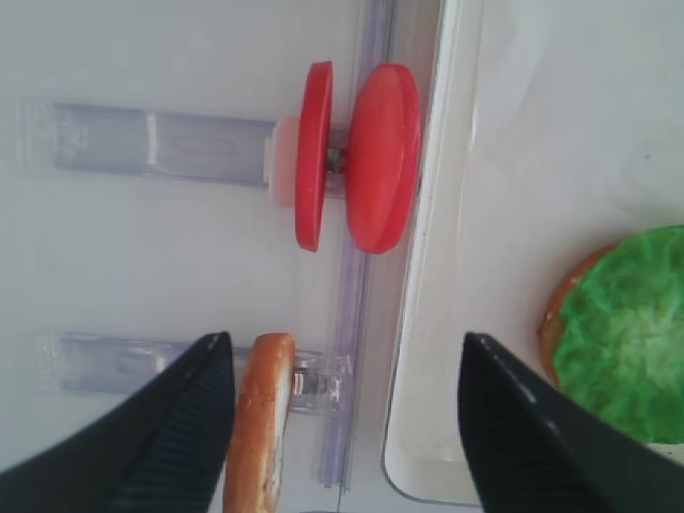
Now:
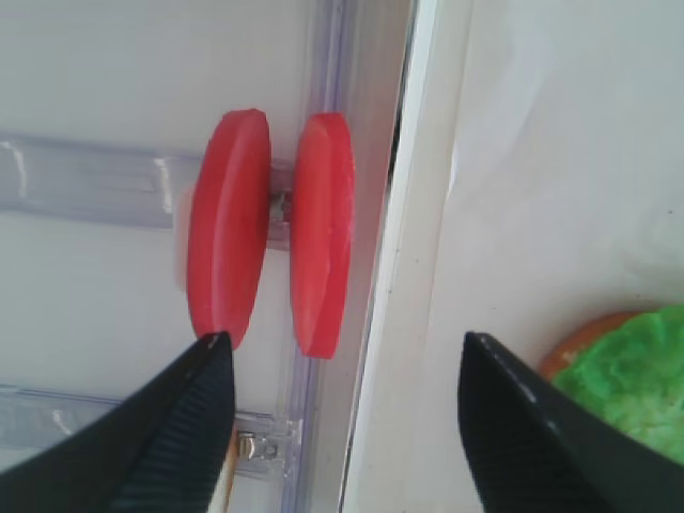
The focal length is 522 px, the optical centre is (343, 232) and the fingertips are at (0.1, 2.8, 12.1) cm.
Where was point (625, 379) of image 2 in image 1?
[624, 295]
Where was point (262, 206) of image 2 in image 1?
[326, 152]
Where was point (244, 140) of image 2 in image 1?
[329, 84]
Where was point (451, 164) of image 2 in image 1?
[472, 122]
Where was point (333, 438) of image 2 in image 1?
[377, 372]
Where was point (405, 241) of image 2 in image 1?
[438, 188]
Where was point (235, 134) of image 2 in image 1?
[325, 77]
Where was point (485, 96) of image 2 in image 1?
[497, 69]
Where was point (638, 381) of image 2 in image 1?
[634, 296]
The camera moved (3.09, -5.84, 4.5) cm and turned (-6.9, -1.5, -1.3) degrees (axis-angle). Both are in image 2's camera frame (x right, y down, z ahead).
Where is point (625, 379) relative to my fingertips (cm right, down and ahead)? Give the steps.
Same point in image 1: (624, 295)
Lens distortion: small
With the camera's turn undone = (624, 295) rotated by (6.9, 1.5, 1.3) degrees = (639, 239)
Shift in y = 239 - 379 = -140 px
Pixels from centre = 239 - 232 = 7 px
Depth = (focal length * move down - pixels from centre * move ahead) / shift = (522 * (-5.84) - 7 * 4.5) / (-140) = (-3048.48 - 31.5) / (-140) = -3079.98 / (-140) = 22.0 cm
Right of the camera = (x - centre x) * depth / focal length = (625 - 343) * 22.0 / 522 = 11.9 cm
Down from the camera = (y - centre y) * depth / focal length = (379 - 232) * 22.0 / 522 = 6.2 cm
Offset = (right, down, depth) - fingertips = (11.9, 6.2, 22.0) - (0.1, 2.8, 12.1) = (11.8, 3.4, 9.9) cm
Would the fingertips close on that exact spot? no
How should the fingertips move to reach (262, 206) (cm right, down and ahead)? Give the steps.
Same point in image 1: (326, 152)
Lens distortion: small
With the camera's turn undone = (326, 152) rotated by (6.9, 1.5, 1.3) degrees = (342, 86)
Shift in y = 86 - 206 = -120 px
Pixels from centre = 86 - 232 = -146 px
Depth = (focal length * move down - pixels from centre * move ahead) / shift = (522 * (-5.84) - (-146) * 4.5) / (-120) = (-3048.48 - (-657)) / (-120) = -2391.48 / (-120) = 19.9 cm
Right of the camera = (x - centre x) * depth / focal length = (262 - 343) * 19.9 / 522 = -3.1 cm
Down from the camera = (y - centre y) * depth / focal length = (206 - 232) * 19.9 / 522 = -1.0 cm
Offset = (right, down, depth) - fingertips = (-3.1, -1.0, 19.9) - (0.1, 2.8, 12.1) = (-3.2, -3.8, 7.8) cm
Would the fingertips close on that exact spot? no
